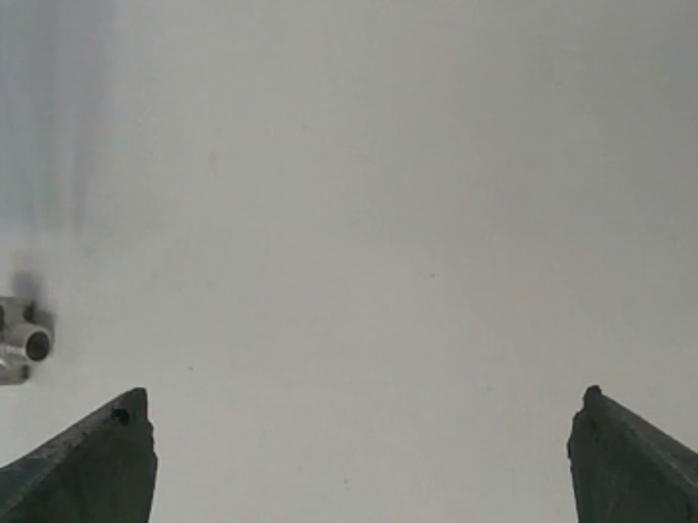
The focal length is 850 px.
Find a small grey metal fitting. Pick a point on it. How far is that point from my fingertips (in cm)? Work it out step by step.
Where the fingertips would meet: at (363, 407), depth ≈ 14.9 cm
Small grey metal fitting: at (20, 350), depth ≈ 42.0 cm
Ahead = object depth - fingertip depth = 42.0 - 14.9 = 27.1 cm
Right of the fingertips ≈ -17.3 cm
Down from the fingertips ≈ 0.3 cm
Total distance = √(ahead² + right² + down²) = √(27.1² + (-17.3)² + 0.3²) = 32.2 cm
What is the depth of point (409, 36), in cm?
31.2
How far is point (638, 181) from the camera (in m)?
0.263
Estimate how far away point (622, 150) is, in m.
0.266
